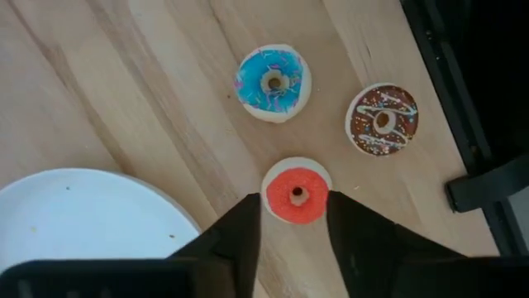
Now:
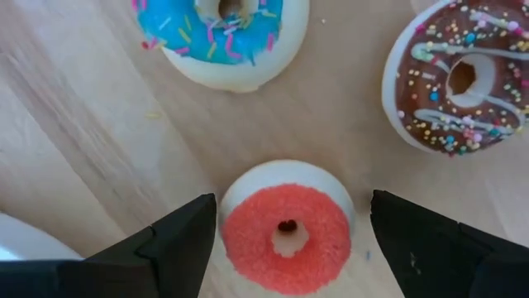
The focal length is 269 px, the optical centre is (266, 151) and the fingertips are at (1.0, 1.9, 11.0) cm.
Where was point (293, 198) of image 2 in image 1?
[301, 175]
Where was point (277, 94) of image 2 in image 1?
[294, 124]
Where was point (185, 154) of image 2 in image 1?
[244, 151]
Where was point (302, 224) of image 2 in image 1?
[305, 189]
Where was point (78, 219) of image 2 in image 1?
[181, 186]
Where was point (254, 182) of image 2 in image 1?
[282, 167]
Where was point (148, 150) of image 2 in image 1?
[224, 149]
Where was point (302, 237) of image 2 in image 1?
[305, 196]
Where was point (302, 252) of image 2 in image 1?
[305, 203]
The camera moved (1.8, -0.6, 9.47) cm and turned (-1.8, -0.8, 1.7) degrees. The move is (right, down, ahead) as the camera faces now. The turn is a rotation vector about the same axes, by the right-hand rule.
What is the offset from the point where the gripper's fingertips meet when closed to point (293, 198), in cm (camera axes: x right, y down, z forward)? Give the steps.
Match in image 1: (301, 175)
Lens distortion: small
With the camera's turn undone = (301, 175) rotated by (1.8, 0.8, -1.7) degrees = (305, 165)
Parallax in y = 165 - 198 = -33 px
Pixels from centre = 165 - 151 = 14 px
Depth = (focal length * move down - pixels from centre * move ahead) / parallax = (269 * (-0.6) - 14 * 9.47) / (-33) = (-161.4 - 132.58) / (-33) = -293.98 / (-33) = 8.9 cm
Right of the camera = (x - centre x) * depth / focal length = (293 - 266) * 8.9 / 269 = 0.9 cm
Down from the camera = (y - centre y) * depth / focal length = (198 - 151) * 8.9 / 269 = 1.6 cm
From the fingertips = (right, down, depth) - fingertips = (0.9, 1.6, 8.9) - (1.0, 1.9, 11.0) = (-0.1, -0.3, -2.1) cm
Between the fingers? maybe
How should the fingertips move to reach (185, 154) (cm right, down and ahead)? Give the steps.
Match in image 1: (244, 151)
Lens distortion: small
With the camera's turn undone = (244, 151) rotated by (1.8, 0.8, -1.7) degrees = (248, 143)
Parallax in x = 248 - 185 = 63 px
Pixels from centre = 248 - 266 = -18 px
Depth = (focal length * move right - pixels from centre * move ahead) / parallax = (269 * 1.8 - (-18) * 9.47) / 63 = (484.2 - (-170.46)) / 63 = 654.66 / 63 = 10.4 cm
Right of the camera = (x - centre x) * depth / focal length = (185 - 266) * 10.4 / 269 = -3.1 cm
Down from the camera = (y - centre y) * depth / focal length = (154 - 151) * 10.4 / 269 = 0.1 cm
From the fingertips = (right, down, depth) - fingertips = (-3.1, 0.1, 10.4) - (1.0, 1.9, 11.0) = (-4.1, -1.8, -0.6) cm
Between the fingers? no
